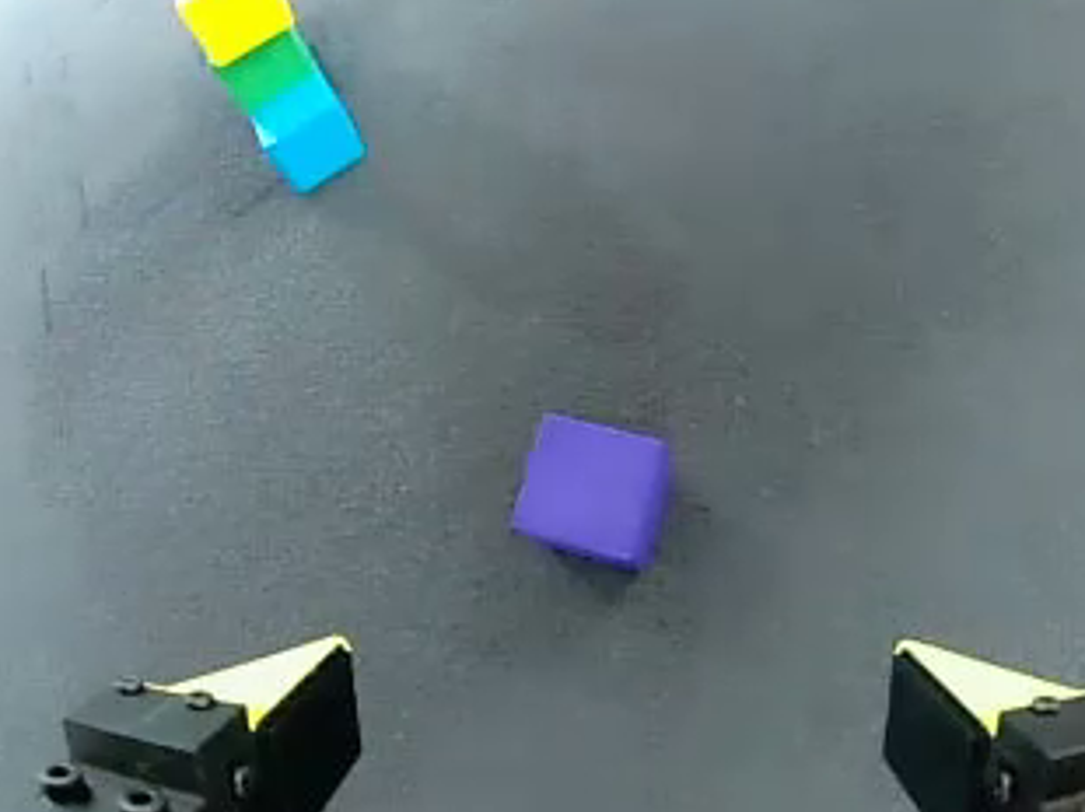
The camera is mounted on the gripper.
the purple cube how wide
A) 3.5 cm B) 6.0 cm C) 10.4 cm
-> A
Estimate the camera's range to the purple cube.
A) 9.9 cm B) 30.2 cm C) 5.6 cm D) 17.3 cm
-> D
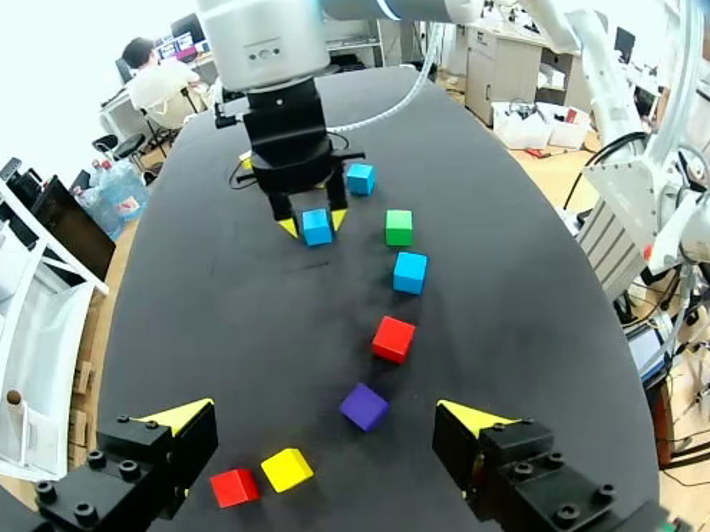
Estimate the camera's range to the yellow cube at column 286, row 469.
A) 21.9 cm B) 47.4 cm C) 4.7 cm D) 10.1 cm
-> A
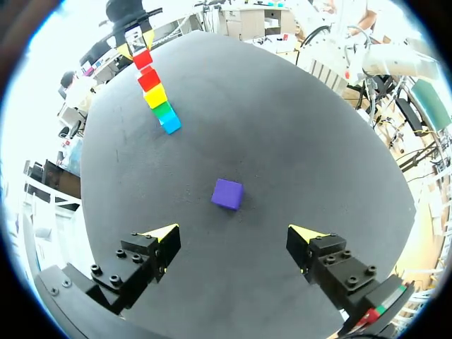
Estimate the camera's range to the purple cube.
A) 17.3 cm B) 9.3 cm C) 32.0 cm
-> A
